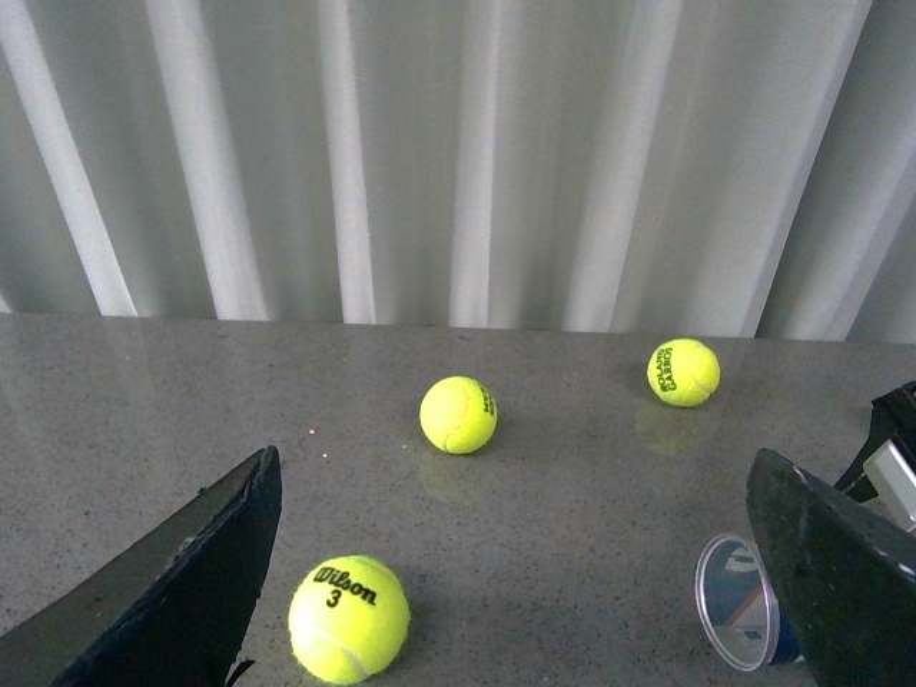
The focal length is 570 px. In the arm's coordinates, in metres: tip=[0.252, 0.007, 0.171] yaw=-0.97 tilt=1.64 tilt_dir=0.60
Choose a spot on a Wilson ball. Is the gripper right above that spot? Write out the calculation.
Wilson ball: pixel (349, 619)
Spot straight below the gripper: below the picture
Error right in the picture ≈ -0.062 m
Error up in the picture ≈ 0.132 m
Picture right, in the arm's axes = (cos(yaw), sin(yaw)) = (cos(-0.97), sin(-0.97)) = (0.565, -0.825)
Picture up, in the arm's axes = (-sin(yaw), cos(yaw)) = (0.825, 0.565)
Move = error right × picture right + error up × picture up = -0.062 × (0.565, -0.825) + 0.132 × (0.825, 0.565) = (0.074, 0.126) m
Target = tip + move = (0.252, 0.007) + (0.074, 0.126) = (0.326, 0.133) m
Length of the move = √(0.074² + 0.126²) = 0.146 m
Lined up (within 0.02 m)? 0.146 ≥ 0.02, so no
